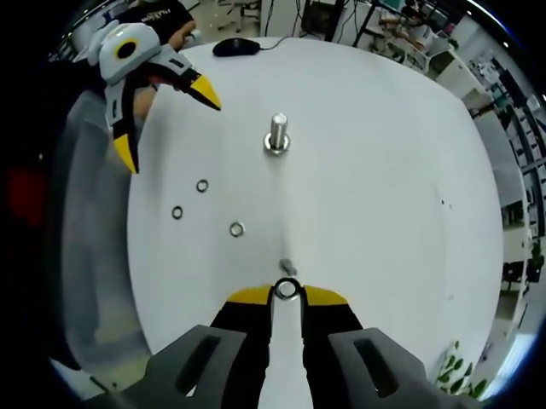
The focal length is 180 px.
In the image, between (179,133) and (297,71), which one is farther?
(297,71)

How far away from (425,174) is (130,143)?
470mm

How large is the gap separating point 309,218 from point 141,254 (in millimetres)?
252

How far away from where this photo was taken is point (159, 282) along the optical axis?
0.20 m

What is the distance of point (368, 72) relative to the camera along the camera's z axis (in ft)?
1.03

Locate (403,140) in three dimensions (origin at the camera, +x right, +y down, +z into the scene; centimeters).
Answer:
(24.3, -13.5, 27.8)

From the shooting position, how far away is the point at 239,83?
0.27m

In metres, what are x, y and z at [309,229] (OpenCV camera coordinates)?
(0.038, 0.027, 0.231)

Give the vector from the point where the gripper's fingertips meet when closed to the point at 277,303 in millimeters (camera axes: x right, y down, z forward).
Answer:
(-6, 61, 84)

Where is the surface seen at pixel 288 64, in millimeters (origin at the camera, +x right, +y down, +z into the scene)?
(20, -306, 294)

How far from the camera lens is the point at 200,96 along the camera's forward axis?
158mm

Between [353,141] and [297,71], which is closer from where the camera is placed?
[353,141]

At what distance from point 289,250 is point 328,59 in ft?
1.41

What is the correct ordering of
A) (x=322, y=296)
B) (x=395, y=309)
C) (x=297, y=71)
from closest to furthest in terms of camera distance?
1. (x=322, y=296)
2. (x=395, y=309)
3. (x=297, y=71)

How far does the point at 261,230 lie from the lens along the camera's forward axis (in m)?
0.23

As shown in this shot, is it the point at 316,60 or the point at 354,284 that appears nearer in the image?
the point at 354,284

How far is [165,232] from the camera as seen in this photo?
215 millimetres

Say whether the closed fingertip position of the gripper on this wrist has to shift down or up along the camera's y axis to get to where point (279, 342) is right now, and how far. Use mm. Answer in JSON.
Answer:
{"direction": "down", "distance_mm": 121}

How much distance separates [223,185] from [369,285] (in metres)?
0.25

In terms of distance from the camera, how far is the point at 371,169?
25.6 cm

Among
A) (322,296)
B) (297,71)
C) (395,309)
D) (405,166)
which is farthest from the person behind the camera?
(297,71)

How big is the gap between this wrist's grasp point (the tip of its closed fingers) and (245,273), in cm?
10.3

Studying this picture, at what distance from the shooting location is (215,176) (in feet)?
0.77

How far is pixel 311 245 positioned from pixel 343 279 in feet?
0.21

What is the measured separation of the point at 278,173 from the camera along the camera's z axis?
243mm

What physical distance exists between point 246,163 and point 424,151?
0.36 m

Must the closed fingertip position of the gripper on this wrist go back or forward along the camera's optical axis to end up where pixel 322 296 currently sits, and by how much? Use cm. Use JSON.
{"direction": "back", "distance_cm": 3.5}
